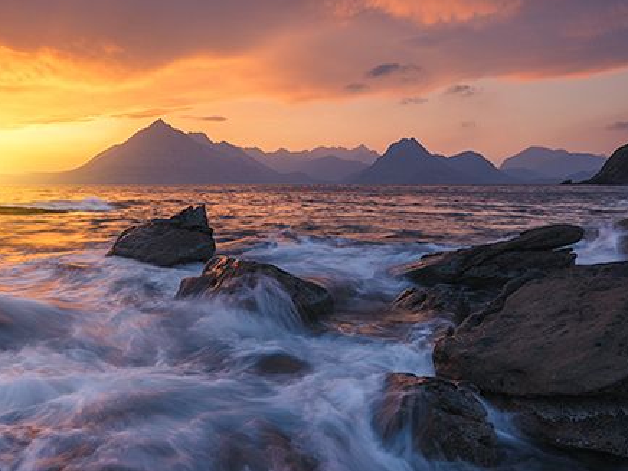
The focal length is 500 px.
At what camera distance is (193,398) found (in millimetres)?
6509

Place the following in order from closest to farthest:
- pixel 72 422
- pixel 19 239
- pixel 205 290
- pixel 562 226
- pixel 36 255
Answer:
pixel 72 422, pixel 205 290, pixel 562 226, pixel 36 255, pixel 19 239

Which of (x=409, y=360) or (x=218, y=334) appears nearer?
(x=409, y=360)

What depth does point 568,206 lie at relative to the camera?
43825 mm

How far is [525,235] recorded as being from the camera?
13.4 m

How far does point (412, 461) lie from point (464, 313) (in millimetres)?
5491

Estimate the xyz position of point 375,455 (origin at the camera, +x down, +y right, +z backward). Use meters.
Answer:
(2.39, 0.63, -5.30)

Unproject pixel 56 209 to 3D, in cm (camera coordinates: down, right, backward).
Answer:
(-218, -2309, -4279)

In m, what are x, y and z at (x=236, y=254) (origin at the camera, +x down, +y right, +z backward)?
(0.82, -3.04, -19.02)

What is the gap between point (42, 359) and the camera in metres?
7.65

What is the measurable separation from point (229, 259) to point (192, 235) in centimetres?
613

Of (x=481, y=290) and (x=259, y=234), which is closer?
(x=481, y=290)

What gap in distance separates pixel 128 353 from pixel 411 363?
4.77 metres

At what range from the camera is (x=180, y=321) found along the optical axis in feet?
33.1

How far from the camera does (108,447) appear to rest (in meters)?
4.91

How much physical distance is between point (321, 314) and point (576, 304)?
5.17 meters

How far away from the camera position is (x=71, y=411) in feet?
18.8

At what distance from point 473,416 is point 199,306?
6783 millimetres

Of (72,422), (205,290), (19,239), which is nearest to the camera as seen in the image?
(72,422)

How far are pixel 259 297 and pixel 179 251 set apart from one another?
725 cm

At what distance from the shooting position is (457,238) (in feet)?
73.5

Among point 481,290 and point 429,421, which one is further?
point 481,290

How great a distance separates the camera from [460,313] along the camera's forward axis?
1037cm
